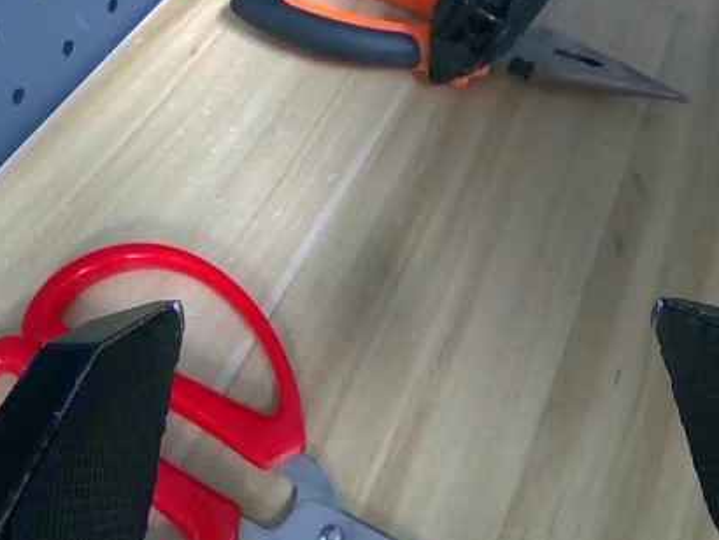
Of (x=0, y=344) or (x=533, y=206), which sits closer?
(x=0, y=344)

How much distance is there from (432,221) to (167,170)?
82 millimetres

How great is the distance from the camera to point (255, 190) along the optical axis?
21.0 cm

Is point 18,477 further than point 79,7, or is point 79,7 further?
point 79,7

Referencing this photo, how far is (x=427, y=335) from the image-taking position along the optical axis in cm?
19.1

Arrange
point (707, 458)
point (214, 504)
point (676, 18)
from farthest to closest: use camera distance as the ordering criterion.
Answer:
point (676, 18)
point (214, 504)
point (707, 458)

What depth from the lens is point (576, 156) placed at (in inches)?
8.91

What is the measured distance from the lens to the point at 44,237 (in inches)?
7.73

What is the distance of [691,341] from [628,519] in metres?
0.095

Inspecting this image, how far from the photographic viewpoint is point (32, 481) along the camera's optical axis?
0.062 meters

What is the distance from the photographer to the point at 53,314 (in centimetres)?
18.4

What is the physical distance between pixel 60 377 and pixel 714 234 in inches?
7.99

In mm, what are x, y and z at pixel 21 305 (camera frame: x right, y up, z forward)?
(-91, -10, 186)

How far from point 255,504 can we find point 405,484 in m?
0.037

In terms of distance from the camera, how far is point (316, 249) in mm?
201

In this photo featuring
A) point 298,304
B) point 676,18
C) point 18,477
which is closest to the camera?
point 18,477

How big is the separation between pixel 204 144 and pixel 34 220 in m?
0.055

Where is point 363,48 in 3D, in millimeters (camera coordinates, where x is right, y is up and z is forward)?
(1, 75, 232)

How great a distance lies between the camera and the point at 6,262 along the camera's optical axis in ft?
0.627

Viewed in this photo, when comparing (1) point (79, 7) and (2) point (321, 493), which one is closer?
(2) point (321, 493)

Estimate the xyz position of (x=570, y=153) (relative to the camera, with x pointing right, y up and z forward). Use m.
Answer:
(0.069, 0.038, 0.227)

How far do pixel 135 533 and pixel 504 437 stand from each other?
4.63 inches

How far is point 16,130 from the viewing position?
0.215m
